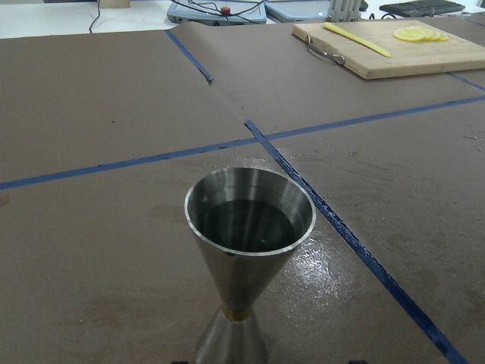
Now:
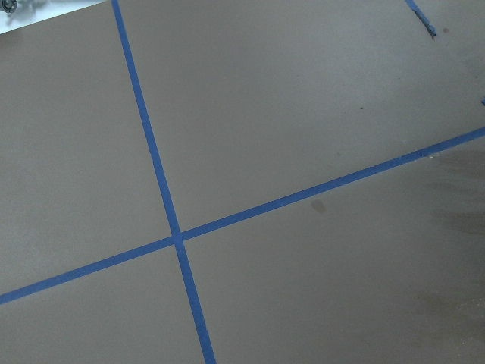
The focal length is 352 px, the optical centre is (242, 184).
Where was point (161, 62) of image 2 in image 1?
out of view
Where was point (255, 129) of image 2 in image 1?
out of view
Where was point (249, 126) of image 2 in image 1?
out of view
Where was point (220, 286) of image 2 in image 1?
out of view
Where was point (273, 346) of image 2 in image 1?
out of view
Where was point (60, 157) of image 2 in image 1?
out of view
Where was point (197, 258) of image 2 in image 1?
out of view
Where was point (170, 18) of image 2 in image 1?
out of view
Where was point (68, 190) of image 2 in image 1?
out of view
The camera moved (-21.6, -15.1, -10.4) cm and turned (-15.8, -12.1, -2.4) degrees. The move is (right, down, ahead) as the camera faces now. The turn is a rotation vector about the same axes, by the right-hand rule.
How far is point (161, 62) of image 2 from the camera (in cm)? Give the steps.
In image 1: out of view, so can't triangulate
Estimated depth ≈ 48.7 cm
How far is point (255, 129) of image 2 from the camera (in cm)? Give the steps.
In image 1: out of view, so can't triangulate
Estimated depth ≈ 43.6 cm
